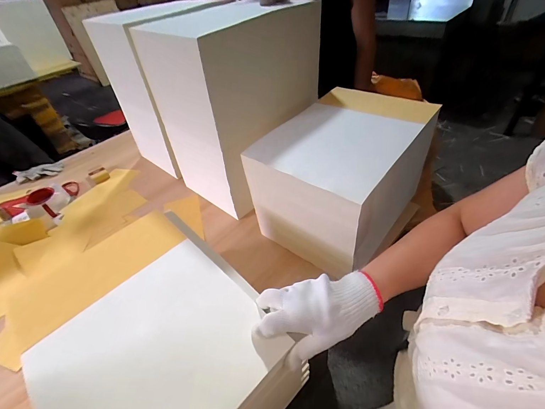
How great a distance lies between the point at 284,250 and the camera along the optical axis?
695 mm

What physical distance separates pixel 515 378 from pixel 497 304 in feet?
0.203

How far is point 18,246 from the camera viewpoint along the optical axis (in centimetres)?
76.1

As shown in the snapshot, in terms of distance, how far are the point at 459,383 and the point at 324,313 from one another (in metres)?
0.138

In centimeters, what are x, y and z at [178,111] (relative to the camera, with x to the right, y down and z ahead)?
(-25.0, -24.7, 72.7)

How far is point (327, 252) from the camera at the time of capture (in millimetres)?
579

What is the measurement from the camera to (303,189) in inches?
19.75

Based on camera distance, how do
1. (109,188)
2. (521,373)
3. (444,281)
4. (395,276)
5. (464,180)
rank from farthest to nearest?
(464,180) → (109,188) → (395,276) → (444,281) → (521,373)

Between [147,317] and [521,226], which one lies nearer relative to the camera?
[521,226]

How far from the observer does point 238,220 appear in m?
0.789

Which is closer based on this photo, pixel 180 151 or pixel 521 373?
pixel 521 373

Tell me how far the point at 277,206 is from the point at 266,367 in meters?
0.341

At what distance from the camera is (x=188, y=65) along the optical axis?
1.850 ft

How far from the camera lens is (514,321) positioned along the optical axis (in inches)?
8.01

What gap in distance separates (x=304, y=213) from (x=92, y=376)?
1.348 ft

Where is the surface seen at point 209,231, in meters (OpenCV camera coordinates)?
(-0.165, 0.071, 0.721)

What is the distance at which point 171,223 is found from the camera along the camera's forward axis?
517mm

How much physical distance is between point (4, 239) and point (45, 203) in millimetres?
163

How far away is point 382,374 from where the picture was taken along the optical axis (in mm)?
1199

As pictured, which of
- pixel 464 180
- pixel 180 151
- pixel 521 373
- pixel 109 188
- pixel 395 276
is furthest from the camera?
pixel 464 180

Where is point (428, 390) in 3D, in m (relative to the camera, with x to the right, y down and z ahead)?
(0.136, 0.162, 0.239)

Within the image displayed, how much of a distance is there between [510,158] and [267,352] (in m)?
2.193

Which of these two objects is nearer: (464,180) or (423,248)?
(423,248)
